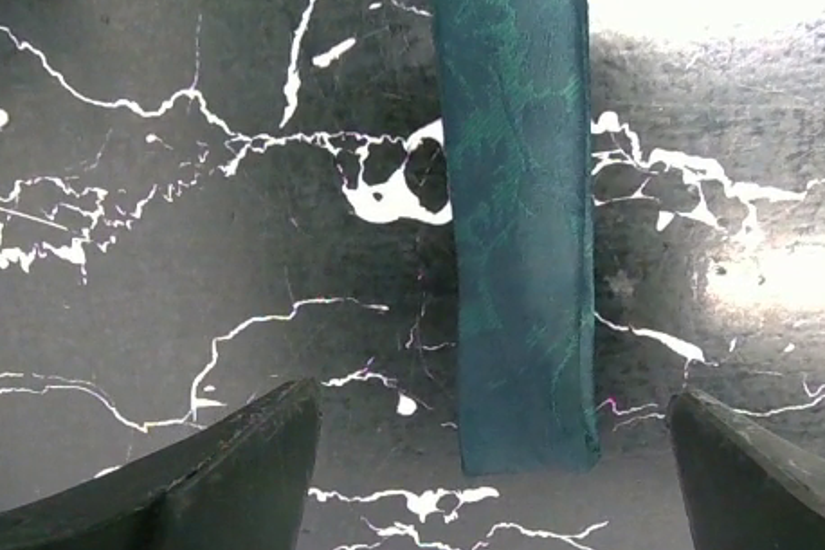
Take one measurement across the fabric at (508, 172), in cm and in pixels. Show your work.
True size ≈ 3.3 cm
Opposite edges: (450, 174), (590, 171)
Size in pixels = √((590 - 450)² + (174 - 171)²) = 140 px
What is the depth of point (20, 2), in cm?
16.5
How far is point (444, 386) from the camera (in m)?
0.188
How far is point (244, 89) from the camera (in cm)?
16.7
